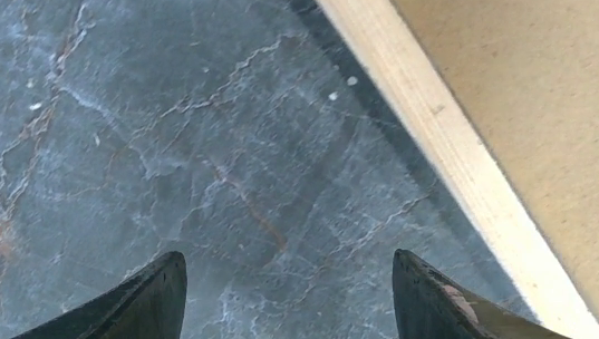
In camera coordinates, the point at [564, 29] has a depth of 13.9 cm.
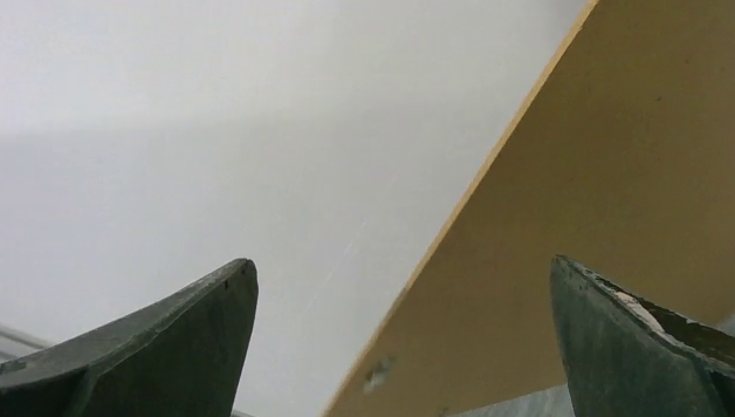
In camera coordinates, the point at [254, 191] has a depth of 64.7 cm.
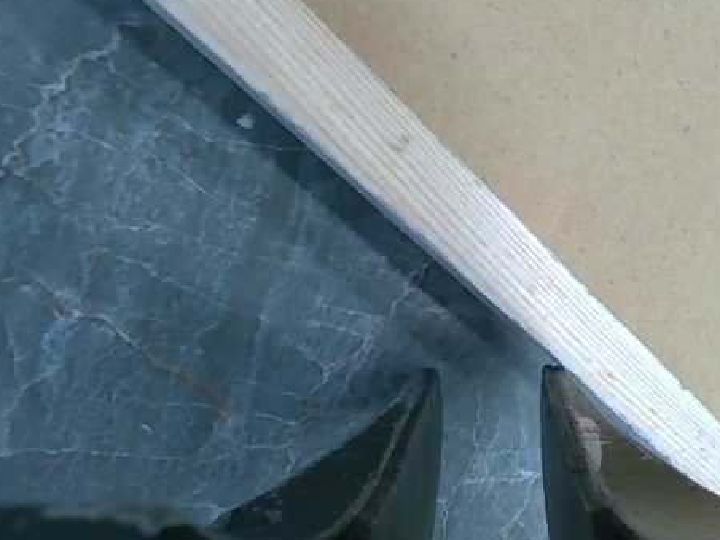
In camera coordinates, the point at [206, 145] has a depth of 13.1 cm.
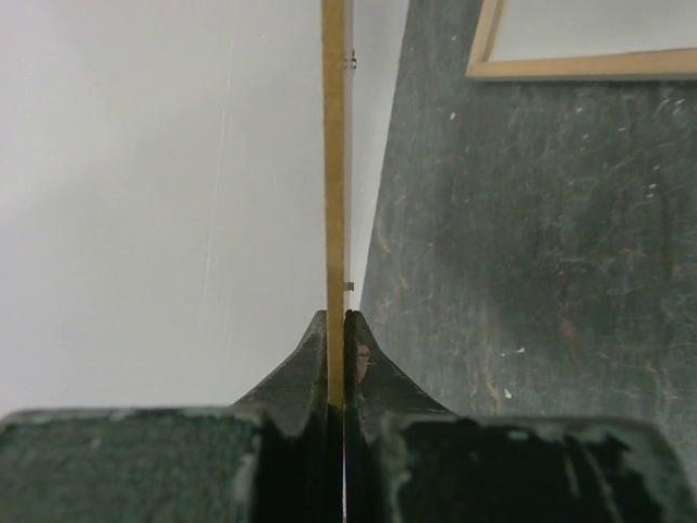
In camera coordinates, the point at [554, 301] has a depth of 42.3 cm.
